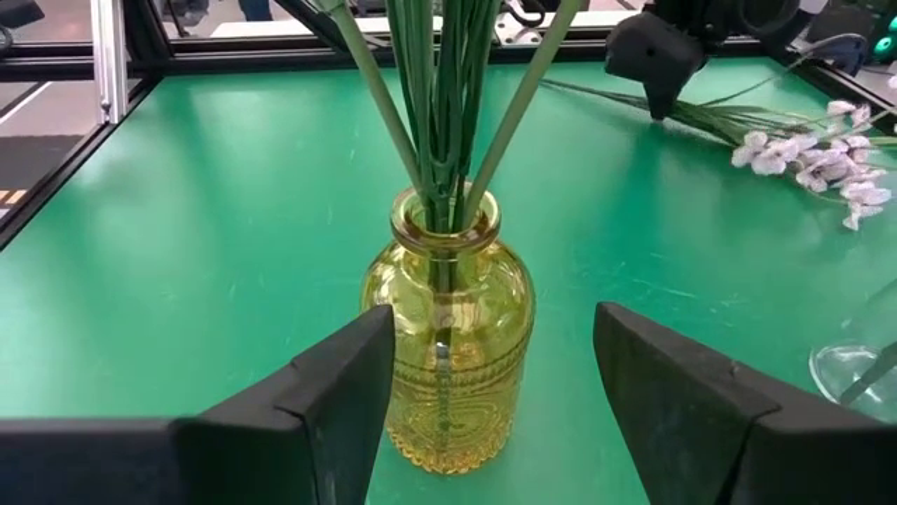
The fingertips would come level with the yellow vase @ (444,351) after a forward move of 24 mm.
According to the wrist camera, the yellow vase @ (444,351) sits relative to the claw's center line at 21 mm down.
